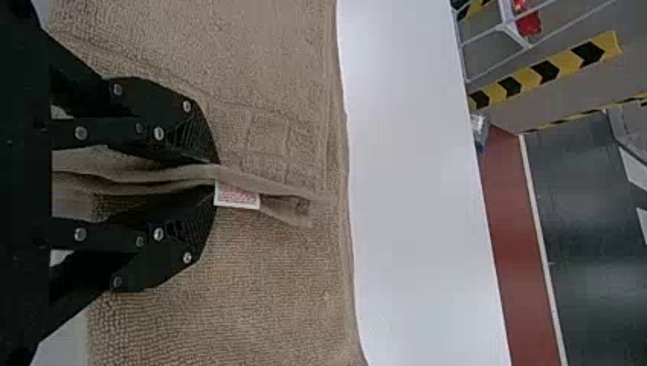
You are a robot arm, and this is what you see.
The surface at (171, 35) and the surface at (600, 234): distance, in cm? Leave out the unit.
459.2
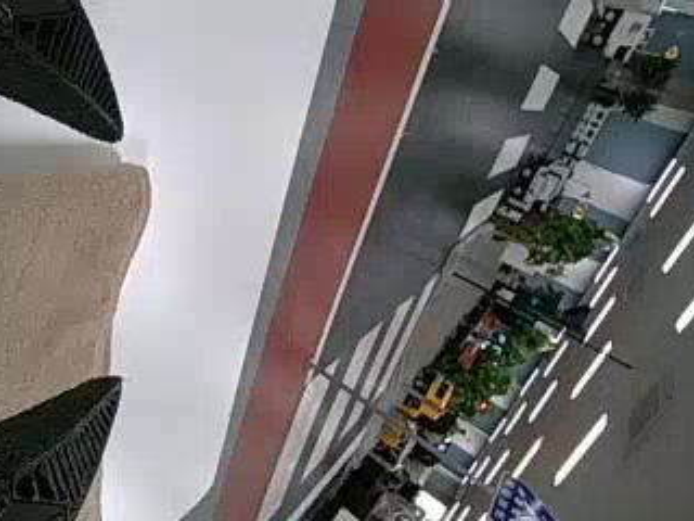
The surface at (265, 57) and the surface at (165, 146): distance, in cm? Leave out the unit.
12.1
